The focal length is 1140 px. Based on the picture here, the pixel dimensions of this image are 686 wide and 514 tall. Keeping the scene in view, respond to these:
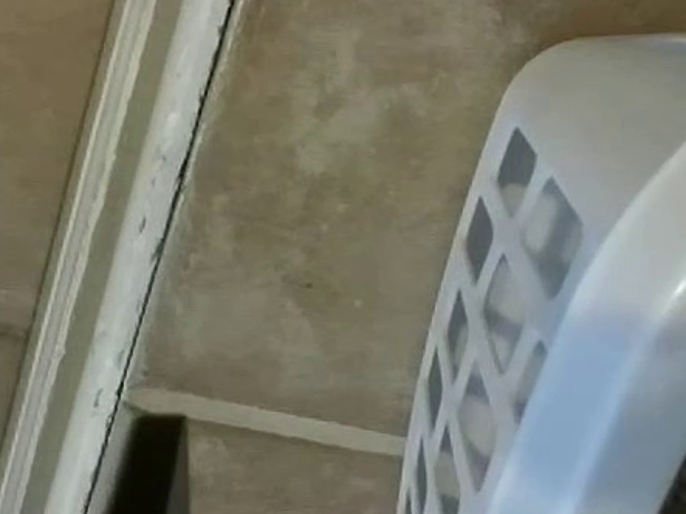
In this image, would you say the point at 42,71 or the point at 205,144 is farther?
the point at 42,71

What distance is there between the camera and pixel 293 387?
48.6cm

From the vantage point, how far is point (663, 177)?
0.22 m

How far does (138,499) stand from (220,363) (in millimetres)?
345

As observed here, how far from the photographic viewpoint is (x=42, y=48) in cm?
76.7

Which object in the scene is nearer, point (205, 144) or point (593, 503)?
point (593, 503)

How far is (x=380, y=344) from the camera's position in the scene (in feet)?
1.58

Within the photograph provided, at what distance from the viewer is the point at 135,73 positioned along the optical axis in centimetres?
69.6

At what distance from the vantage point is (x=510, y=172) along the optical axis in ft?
1.28

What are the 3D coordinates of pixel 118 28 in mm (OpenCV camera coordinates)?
(-147, -149, 741)

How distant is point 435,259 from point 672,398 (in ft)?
0.85

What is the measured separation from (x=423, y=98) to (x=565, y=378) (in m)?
0.23

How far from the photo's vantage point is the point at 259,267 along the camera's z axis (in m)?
0.46

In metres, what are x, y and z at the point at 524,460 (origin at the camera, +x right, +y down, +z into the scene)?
(0.036, 0.041, 0.231)

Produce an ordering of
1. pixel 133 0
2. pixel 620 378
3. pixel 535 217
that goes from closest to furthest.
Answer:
pixel 620 378
pixel 535 217
pixel 133 0

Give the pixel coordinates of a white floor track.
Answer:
[138, 157]

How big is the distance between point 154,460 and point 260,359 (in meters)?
0.34

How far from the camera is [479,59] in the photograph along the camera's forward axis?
43.4cm
